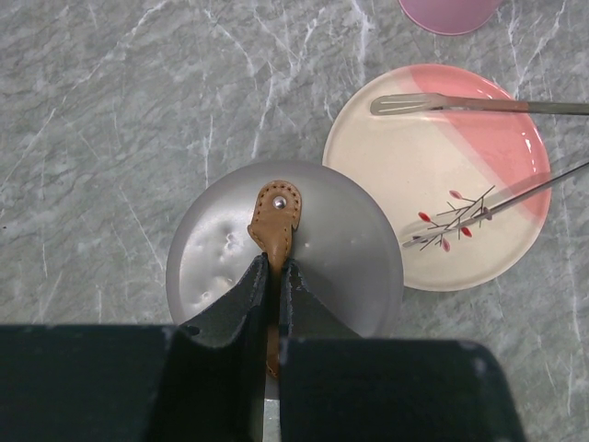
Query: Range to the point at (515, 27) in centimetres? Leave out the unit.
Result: 35.8
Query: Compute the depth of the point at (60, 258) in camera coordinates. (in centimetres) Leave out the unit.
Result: 32.8
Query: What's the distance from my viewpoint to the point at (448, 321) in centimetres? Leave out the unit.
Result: 32.6
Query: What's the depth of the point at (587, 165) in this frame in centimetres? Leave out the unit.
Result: 34.0
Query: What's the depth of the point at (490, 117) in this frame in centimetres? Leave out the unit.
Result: 33.7
